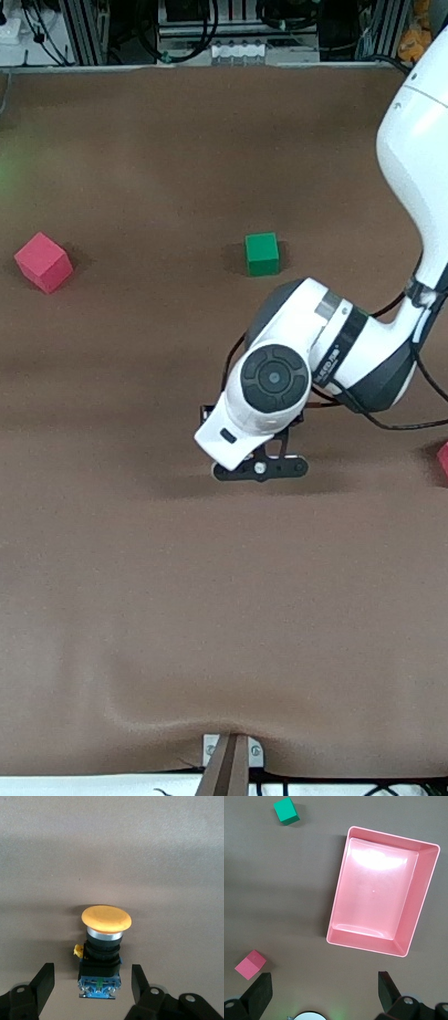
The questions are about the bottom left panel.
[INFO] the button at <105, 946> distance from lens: 13 cm
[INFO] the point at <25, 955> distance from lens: 16 cm
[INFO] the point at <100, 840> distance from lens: 14 cm
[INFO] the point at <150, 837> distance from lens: 14 cm
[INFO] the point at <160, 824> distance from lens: 14 cm
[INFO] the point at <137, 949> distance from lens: 17 cm
